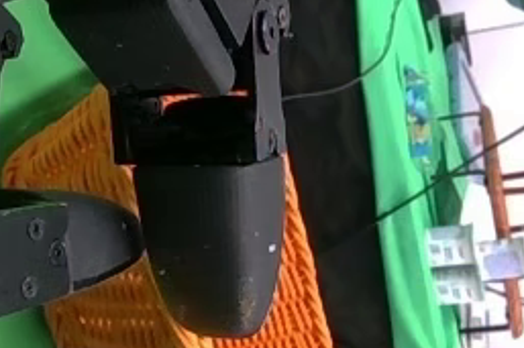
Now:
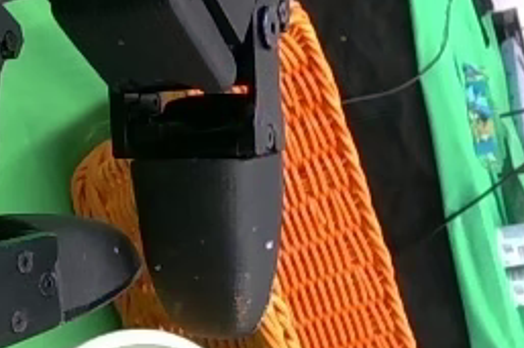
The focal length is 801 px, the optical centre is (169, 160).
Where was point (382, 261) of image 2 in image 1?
[304, 261]
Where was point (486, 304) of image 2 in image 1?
[410, 302]
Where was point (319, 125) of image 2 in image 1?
hidden
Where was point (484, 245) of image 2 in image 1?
[412, 245]
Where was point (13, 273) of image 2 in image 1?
on the gripper
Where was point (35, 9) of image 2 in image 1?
out of view
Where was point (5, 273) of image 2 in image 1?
on the gripper
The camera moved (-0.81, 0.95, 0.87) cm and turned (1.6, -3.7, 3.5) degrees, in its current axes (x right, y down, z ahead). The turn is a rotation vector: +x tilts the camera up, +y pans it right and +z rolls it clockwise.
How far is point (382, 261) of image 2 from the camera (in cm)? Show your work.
In image 1: (304, 261)
Lens distortion: small
Without the rotation = (304, 261) rotated by (-1.6, 3.7, -3.5) degrees = (365, 275)
Disparity in x = 365 - 382 = -17 px
Pixels from centre = 365 - 169 = 196 px
Depth = (focal length * move right - pixels from centre * move ahead) / disparity = (801 * (-0.81) - 196 * 0.87) / (-17) = (-648.81 - 170.52) / (-17) = -819.33 / (-17) = 48.2 cm
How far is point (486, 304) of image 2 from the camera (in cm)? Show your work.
In image 1: (410, 302)
Lens distortion: small
Without the rotation = (410, 302) rotated by (-1.6, 3.7, -3.5) degrees = (478, 312)
Disparity in x = 478 - 486 = -8 px, too small to triangulate
Depth by eye ≈ 96.7 cm
